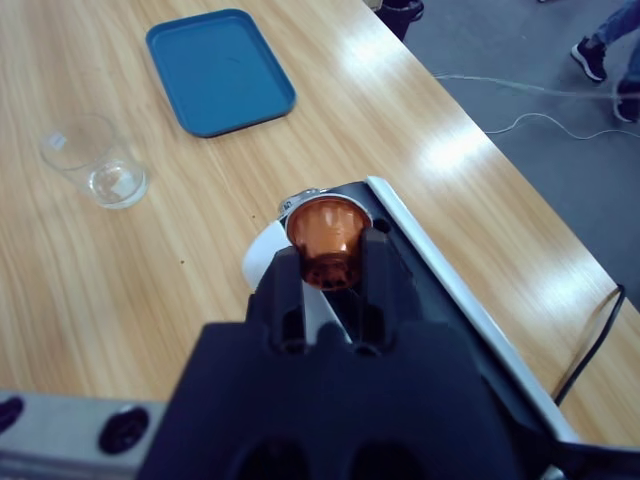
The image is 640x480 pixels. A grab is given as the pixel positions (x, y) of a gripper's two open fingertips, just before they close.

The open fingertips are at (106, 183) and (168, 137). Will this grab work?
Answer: No

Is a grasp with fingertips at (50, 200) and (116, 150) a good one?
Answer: No

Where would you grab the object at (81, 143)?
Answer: [[65, 187], [133, 142]]

